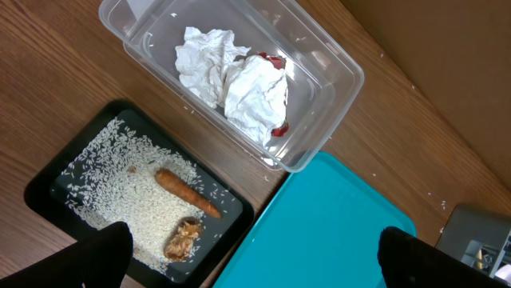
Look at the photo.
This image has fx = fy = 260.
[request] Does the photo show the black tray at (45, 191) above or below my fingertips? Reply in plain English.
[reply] The black tray at (45, 191) appears above the fingertips in the photo.
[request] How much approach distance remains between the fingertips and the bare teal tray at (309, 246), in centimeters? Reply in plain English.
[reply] The approach depth from the fingertips to the bare teal tray at (309, 246) is about 27 centimeters.
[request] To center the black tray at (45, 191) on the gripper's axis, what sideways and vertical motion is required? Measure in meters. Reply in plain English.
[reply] The alignment correction needed for the black tray at (45, 191) in the gripper's frame is 0.30 meters to the left and 0.15 meters down.
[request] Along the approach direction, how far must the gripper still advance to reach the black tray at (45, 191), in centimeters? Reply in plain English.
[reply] Depth-wise, along the approach, the black tray at (45, 191) lies in front of the fingers by 22 centimeters.
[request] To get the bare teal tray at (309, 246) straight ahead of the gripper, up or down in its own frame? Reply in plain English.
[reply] In the gripper's own frame, the vertical direction toward the bare teal tray at (309, 246) is down.
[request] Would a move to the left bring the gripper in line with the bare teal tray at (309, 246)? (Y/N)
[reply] N.
